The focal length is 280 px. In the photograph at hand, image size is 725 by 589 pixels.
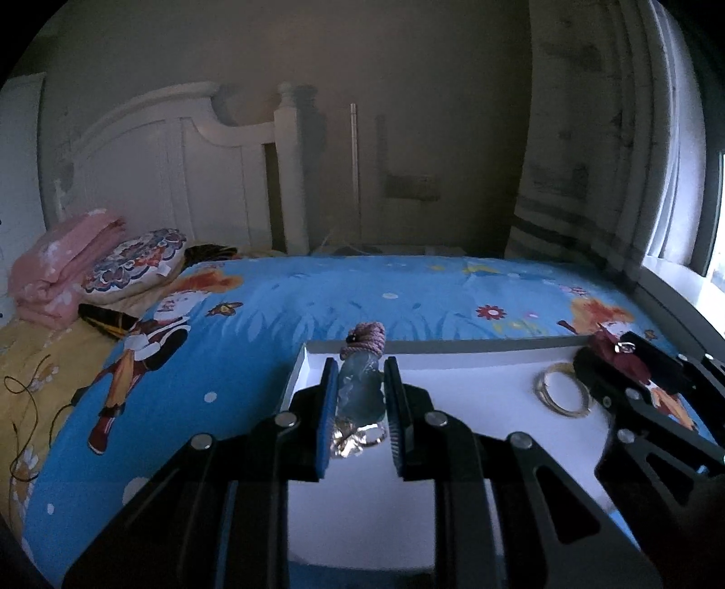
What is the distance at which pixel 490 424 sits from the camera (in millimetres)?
184

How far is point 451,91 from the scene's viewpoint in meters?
0.666

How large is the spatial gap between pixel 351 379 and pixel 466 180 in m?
0.888

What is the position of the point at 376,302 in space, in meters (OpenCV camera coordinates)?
(0.018, 0.006, 0.344)

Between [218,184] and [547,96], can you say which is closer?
[547,96]

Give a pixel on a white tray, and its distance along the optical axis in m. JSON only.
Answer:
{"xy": [476, 390], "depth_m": 0.214}

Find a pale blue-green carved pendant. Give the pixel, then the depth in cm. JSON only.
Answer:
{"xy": [360, 388], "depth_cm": 10.9}

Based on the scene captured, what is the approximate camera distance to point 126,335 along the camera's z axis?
273mm

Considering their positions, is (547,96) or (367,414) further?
(547,96)

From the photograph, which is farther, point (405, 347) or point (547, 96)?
point (547, 96)

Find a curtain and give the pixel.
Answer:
(603, 159)

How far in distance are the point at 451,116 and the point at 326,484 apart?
940 mm

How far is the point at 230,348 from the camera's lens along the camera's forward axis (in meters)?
0.268

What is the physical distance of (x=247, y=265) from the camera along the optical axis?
432mm

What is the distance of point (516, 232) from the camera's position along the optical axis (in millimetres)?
649

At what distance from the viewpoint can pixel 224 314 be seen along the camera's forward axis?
1.043ft

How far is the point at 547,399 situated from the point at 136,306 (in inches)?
30.48

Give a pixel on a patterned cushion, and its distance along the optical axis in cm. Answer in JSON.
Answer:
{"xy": [136, 261], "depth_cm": 54.6}

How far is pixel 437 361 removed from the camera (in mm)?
233

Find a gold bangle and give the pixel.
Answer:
(564, 392)

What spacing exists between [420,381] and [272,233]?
32.36 inches

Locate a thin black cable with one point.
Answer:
(36, 414)

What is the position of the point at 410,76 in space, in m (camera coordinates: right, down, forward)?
(0.150, -0.684, 0.653)
